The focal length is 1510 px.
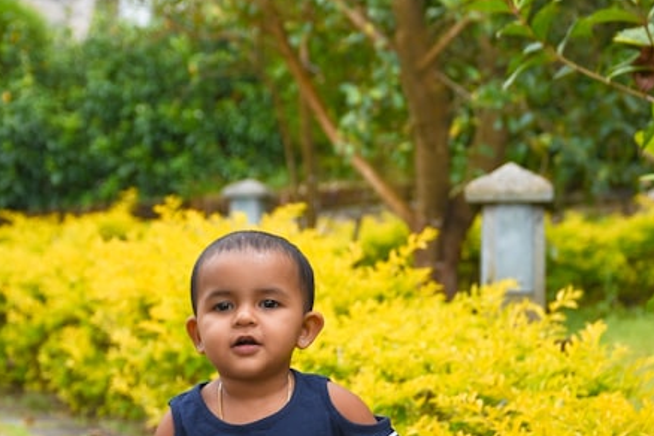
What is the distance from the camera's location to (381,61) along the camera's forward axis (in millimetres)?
8482

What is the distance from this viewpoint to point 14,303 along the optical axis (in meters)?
7.63

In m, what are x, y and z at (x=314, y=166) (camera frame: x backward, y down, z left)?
(-9.40, -0.32, 0.08)

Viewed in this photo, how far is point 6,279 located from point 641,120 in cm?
389

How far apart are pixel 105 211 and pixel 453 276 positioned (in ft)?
16.5

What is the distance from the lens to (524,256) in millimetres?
6886

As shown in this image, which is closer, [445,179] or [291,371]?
[291,371]

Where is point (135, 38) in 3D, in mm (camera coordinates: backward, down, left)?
(-13231, -1564, 1673)

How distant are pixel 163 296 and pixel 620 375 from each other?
7.12 ft

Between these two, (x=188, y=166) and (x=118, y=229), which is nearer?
(x=118, y=229)

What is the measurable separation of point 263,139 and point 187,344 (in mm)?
7511

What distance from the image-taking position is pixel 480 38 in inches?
321

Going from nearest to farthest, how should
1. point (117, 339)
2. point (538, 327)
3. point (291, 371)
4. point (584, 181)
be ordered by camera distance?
1. point (291, 371)
2. point (538, 327)
3. point (117, 339)
4. point (584, 181)

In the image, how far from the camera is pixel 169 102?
1303cm

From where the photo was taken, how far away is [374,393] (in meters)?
4.06

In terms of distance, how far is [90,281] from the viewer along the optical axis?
23.3 feet

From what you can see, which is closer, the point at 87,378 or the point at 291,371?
the point at 291,371

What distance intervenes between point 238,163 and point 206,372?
7.33 metres

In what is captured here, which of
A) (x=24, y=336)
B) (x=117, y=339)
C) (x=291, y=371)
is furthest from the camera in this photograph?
(x=24, y=336)

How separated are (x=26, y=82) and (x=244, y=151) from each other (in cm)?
194

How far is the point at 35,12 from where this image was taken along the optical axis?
13803 millimetres

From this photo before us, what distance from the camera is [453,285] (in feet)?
26.9

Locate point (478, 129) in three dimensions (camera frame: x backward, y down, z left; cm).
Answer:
(-862, -50, -85)
